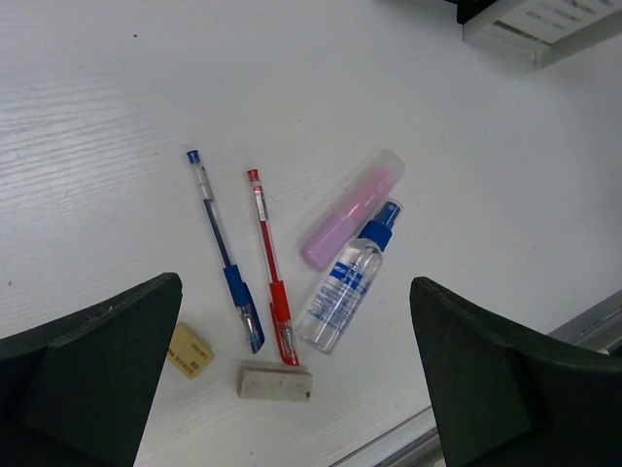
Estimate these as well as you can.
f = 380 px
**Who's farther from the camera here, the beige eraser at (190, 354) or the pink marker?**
pink marker

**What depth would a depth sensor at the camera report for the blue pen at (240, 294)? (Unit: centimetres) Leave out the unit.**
26.5

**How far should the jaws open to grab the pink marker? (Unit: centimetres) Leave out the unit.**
2.8

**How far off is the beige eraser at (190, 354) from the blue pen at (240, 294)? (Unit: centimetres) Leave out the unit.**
5.1

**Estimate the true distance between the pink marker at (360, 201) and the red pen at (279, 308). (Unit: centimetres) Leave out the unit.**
10.2

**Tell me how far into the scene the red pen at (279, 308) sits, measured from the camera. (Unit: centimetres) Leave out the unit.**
27.7

